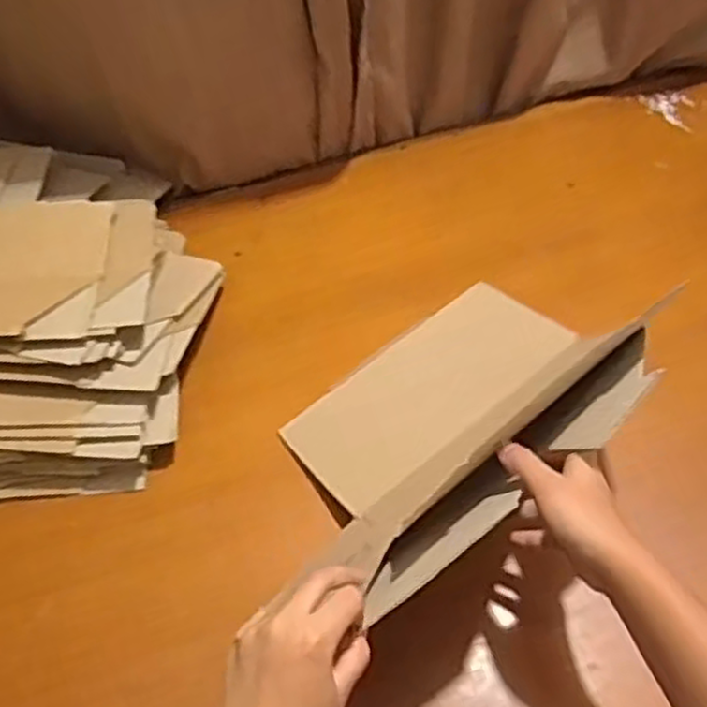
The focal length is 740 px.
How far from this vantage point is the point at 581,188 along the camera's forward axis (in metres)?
0.894

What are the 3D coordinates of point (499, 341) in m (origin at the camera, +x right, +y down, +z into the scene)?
(0.138, -0.011, 0.705)

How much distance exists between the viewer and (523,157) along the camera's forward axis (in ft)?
3.042

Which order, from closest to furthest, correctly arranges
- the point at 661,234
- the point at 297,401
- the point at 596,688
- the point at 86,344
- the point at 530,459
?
1. the point at 530,459
2. the point at 596,688
3. the point at 86,344
4. the point at 297,401
5. the point at 661,234

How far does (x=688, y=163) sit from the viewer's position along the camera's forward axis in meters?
0.892

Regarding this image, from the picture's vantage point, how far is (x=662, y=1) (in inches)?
35.11

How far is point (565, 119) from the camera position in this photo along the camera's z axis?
96.8cm

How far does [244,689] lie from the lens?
0.400 m

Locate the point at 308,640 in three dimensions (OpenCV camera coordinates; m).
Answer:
(-0.024, 0.155, 0.396)

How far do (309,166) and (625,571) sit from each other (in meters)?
0.689

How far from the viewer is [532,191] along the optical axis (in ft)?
2.953

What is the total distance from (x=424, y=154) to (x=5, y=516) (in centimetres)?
64.4

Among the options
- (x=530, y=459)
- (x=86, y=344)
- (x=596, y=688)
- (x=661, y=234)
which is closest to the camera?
(x=530, y=459)

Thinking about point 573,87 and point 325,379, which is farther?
point 573,87

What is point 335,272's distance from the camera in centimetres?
86.0

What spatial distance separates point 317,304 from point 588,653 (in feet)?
1.462

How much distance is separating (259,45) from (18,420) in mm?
446

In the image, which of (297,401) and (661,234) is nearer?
(297,401)

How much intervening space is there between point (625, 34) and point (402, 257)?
15.77 inches

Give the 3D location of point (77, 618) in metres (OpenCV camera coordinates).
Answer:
(-0.233, 0.224, 0.615)

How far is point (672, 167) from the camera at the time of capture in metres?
0.891

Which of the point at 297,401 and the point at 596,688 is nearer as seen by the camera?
the point at 596,688

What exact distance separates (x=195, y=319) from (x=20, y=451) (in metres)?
0.207
